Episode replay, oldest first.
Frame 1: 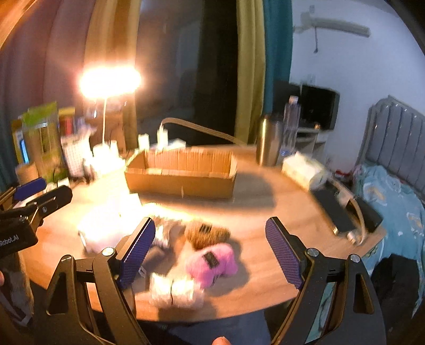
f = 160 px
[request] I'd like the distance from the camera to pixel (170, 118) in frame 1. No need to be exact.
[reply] roughly 95 cm
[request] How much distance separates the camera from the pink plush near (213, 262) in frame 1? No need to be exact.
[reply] roughly 20 cm
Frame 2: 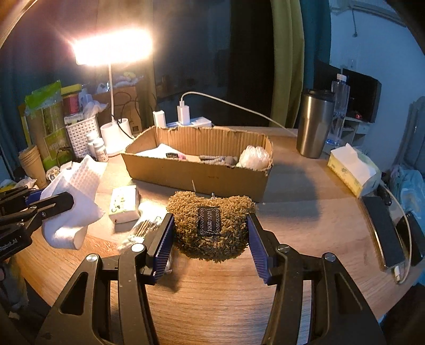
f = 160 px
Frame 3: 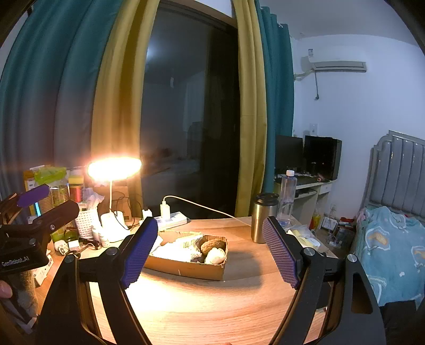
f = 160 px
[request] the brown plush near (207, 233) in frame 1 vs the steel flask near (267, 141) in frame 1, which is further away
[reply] the steel flask
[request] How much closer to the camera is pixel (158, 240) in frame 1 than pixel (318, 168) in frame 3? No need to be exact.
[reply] 129 cm
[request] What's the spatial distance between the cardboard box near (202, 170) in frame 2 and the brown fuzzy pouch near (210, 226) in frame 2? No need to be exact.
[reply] roughly 13 cm
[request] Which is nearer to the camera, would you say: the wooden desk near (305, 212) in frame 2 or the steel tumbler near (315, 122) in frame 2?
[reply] the wooden desk
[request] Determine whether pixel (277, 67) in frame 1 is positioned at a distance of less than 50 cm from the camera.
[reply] no
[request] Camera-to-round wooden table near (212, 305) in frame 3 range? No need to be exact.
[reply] roughly 28 cm
